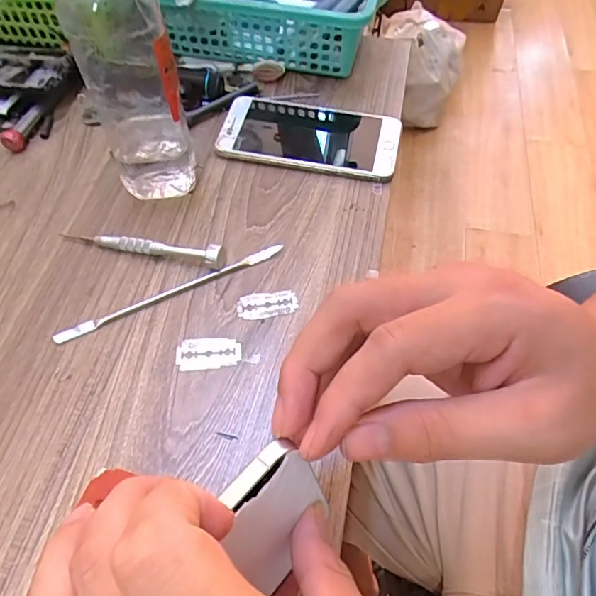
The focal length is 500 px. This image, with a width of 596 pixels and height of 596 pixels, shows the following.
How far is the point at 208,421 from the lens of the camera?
30.7 cm

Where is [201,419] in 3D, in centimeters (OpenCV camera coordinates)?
(-6.0, 7.5, 30.8)

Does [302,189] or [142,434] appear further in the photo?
[302,189]

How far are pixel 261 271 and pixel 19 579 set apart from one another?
0.232m

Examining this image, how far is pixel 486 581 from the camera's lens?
384 mm

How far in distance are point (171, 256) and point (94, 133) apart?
163 mm

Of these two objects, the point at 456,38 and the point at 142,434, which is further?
the point at 456,38

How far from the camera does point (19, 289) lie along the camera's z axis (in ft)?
1.183

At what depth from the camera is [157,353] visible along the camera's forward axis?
333 millimetres

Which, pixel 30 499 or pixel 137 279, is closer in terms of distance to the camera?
pixel 30 499

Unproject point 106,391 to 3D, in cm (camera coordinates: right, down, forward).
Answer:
(-12.3, 6.0, 31.8)

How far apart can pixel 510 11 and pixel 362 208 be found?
2.067m

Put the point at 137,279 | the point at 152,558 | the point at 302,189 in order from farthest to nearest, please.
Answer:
the point at 302,189 > the point at 137,279 > the point at 152,558

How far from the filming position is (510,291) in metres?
0.185

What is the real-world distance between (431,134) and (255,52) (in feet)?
4.243

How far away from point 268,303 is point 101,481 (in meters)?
0.156

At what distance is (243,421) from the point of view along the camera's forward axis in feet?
1.008

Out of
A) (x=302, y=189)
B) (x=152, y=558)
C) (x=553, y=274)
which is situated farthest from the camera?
(x=553, y=274)

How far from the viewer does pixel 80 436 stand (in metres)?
0.302

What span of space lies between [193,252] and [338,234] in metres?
0.112

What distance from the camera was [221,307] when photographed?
352 mm

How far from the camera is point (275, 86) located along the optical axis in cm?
49.6

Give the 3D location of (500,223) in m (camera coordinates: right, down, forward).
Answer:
(0.571, -0.209, 1.400)
